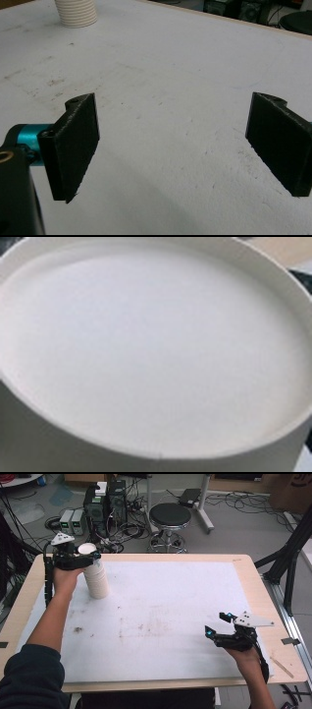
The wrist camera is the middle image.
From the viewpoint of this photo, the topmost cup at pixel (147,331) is 8.6 centimeters away.
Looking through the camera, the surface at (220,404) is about 7.7 centimeters away.
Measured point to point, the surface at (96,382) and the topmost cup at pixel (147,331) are 1.5 centimeters apart.
